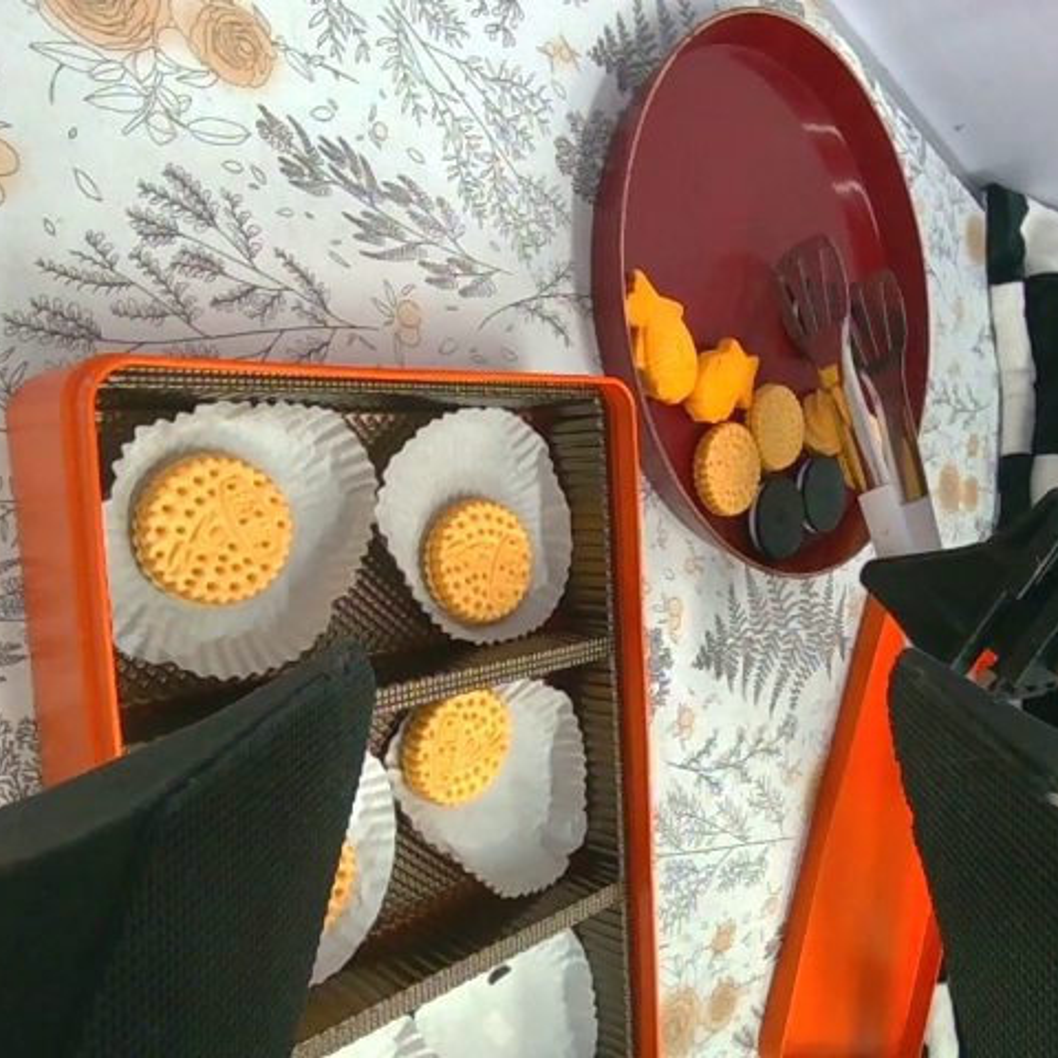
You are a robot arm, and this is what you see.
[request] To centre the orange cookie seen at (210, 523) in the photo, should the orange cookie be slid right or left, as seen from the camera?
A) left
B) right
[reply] B
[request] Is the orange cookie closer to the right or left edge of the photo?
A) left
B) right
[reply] A
